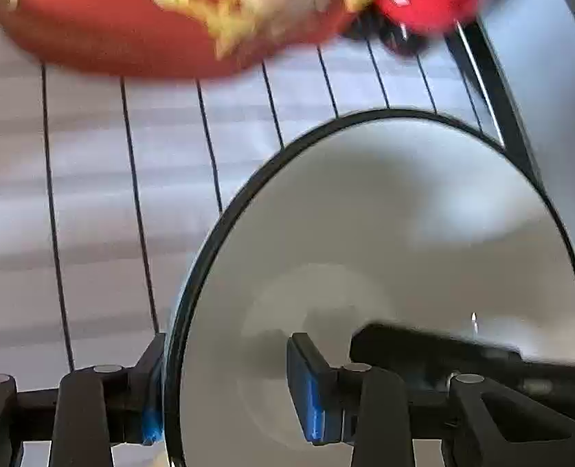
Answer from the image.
- hey which is further back, point 382,275 or point 232,167
= point 232,167
- Depth to point 435,125, please. Give it in centimetres. Digits only.
= 13.1
- What's the distance to point 564,323 from the camera position (centimetres)? Digits only.
= 15.1
- Please estimate how far point 435,125 lies from point 232,167. Give it in centimetres. Digits only.
= 18.7
